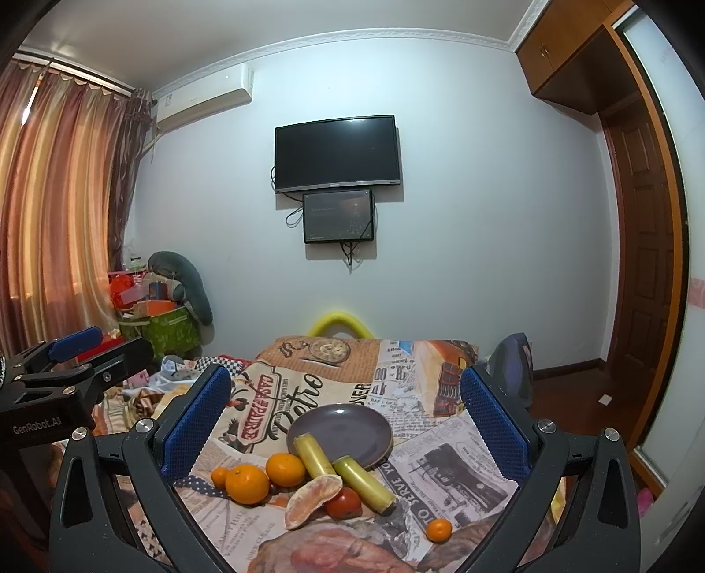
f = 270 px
<question>depth check: the peeled pomelo wedge at (311, 500) beyond the dark chair at (513, 366)?
Options: No | Yes</question>
<answer>No</answer>
<question>Which is closer to where the photo was taken from, the red tomato at (344, 503) or the dark purple plate at (341, 430)?
Options: the red tomato | the dark purple plate</question>
<answer>the red tomato</answer>
<question>does the spot at pixel (212, 236) sit further than 4 feet away from the lens
Options: Yes | No</question>
<answer>Yes</answer>
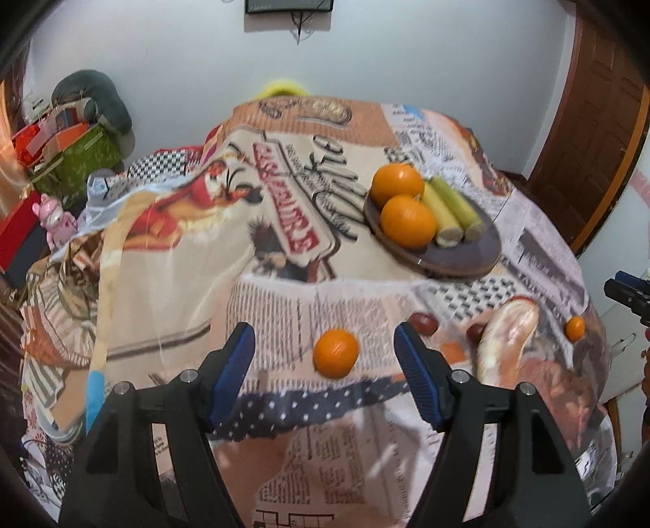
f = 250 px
<question>depth check: the dark round plate at (467, 252) beyond the newspaper-print cloth at (284, 284)?
Options: Yes | No</question>
<answer>Yes</answer>
<question>Which is closer to where the photo was taken from, the spot at pixel (175, 155) or the small orange at (336, 353)?
Options: the small orange at (336, 353) | the spot at pixel (175, 155)</question>
<answer>the small orange at (336, 353)</answer>
<question>does the spot at pixel (507, 238) sit further than 0.44 feet away from the lens
Options: No | Yes</question>
<answer>Yes</answer>
